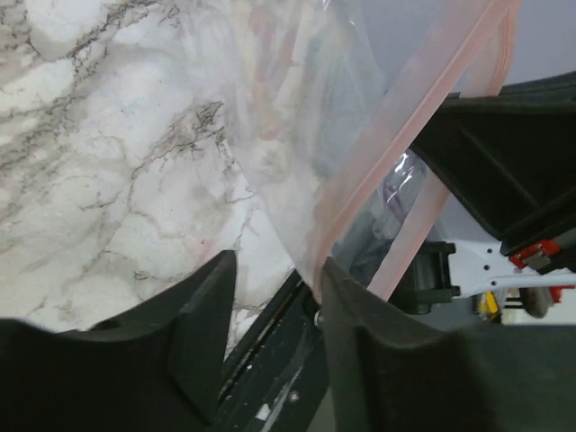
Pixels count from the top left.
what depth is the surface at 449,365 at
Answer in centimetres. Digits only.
3.6
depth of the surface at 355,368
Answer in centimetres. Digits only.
7.0
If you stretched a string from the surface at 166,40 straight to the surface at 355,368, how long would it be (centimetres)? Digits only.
37.7
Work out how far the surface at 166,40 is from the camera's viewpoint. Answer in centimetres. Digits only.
35.1
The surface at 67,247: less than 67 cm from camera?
yes
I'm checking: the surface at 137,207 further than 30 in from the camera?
no
